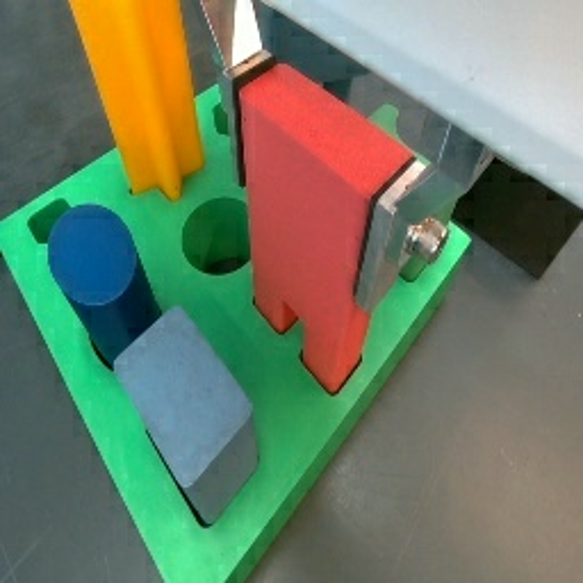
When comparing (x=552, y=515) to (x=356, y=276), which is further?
(x=552, y=515)

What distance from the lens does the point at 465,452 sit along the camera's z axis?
0.221 m

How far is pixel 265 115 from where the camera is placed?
0.129 m

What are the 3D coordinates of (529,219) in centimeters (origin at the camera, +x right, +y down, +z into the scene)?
(18.5, -4.2, 26.6)

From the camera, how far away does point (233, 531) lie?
0.154 m

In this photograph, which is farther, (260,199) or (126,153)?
(126,153)

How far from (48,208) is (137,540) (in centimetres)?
17.8

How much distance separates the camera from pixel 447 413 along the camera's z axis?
0.233m

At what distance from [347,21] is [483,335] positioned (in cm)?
23.7

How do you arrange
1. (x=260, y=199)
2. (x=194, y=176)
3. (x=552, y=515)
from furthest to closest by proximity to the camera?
(x=194, y=176)
(x=552, y=515)
(x=260, y=199)

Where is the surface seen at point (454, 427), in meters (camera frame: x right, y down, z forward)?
(0.109, 0.064, 0.229)

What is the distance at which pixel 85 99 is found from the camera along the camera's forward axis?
31.9 cm

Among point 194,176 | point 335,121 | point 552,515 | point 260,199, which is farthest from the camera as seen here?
point 194,176

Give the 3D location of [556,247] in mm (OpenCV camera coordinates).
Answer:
(201, -26, 261)

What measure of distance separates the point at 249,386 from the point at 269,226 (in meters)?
0.066

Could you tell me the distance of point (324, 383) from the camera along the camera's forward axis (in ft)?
0.602

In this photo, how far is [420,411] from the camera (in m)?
0.233

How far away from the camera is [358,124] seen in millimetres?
125

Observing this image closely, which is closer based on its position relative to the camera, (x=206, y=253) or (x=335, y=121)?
(x=335, y=121)

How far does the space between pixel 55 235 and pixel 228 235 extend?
12.5cm

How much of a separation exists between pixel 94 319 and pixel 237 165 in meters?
0.082

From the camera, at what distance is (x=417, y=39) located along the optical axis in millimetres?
65

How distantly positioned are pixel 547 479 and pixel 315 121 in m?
0.216
